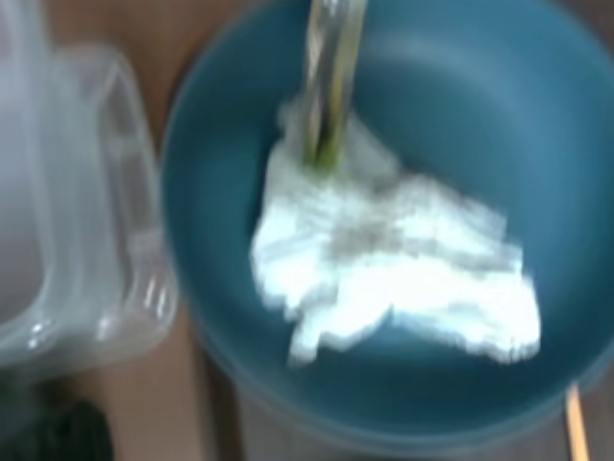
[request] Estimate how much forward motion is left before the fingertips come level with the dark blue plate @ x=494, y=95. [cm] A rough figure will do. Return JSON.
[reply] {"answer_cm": 22}
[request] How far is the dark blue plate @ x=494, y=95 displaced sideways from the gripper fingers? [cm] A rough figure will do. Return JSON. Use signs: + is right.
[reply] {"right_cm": 6}
